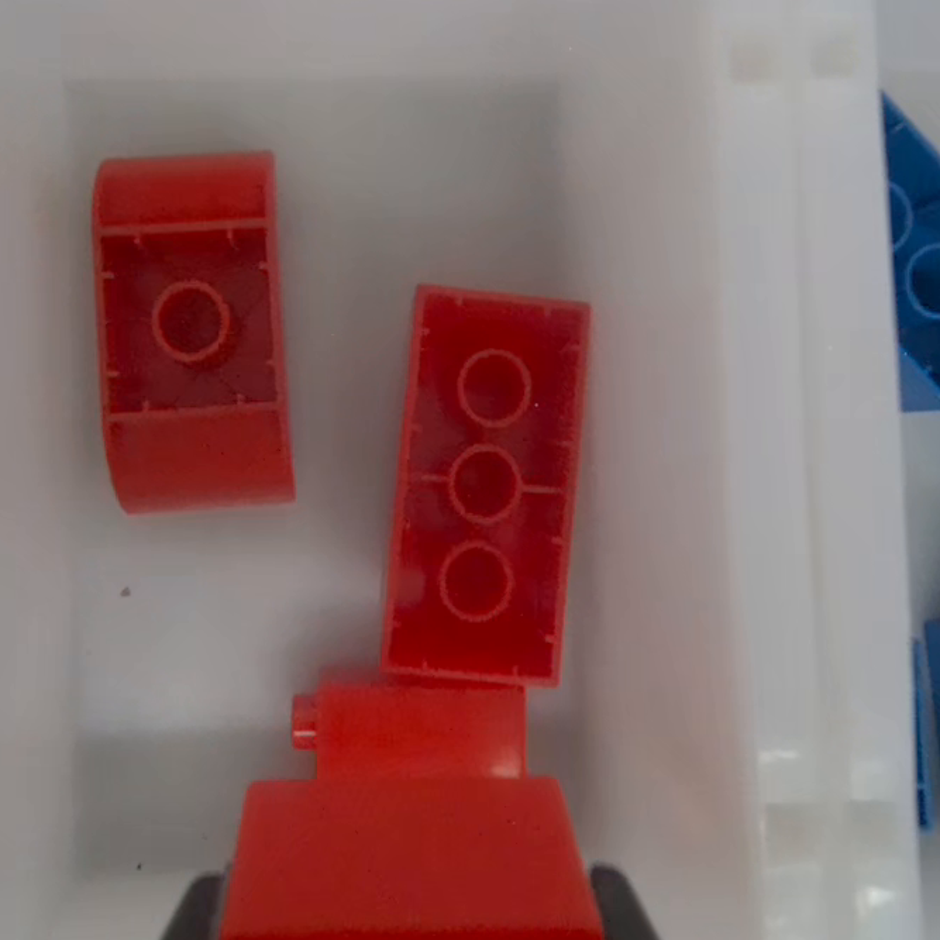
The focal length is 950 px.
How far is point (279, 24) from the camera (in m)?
0.169
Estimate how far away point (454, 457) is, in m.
0.173
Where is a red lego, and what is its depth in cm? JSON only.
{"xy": [182, 212], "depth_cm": 17.1}
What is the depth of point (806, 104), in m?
0.118
